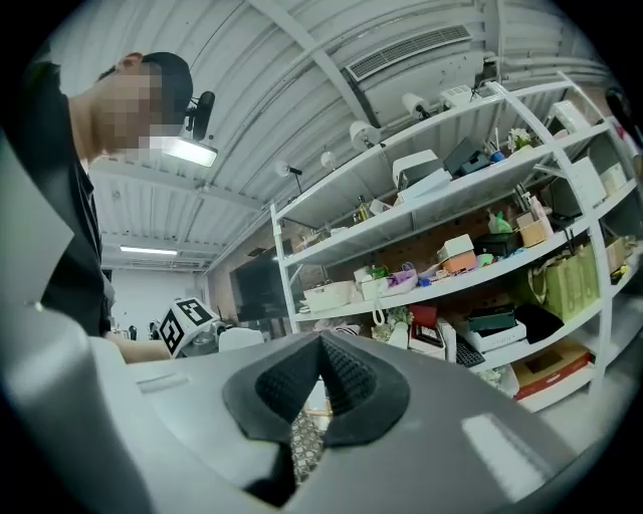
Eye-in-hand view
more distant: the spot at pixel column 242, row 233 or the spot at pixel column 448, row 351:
the spot at pixel column 242, row 233
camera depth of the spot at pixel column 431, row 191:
58 centimeters
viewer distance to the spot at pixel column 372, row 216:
86 centimeters
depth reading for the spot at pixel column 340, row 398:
8 centimeters
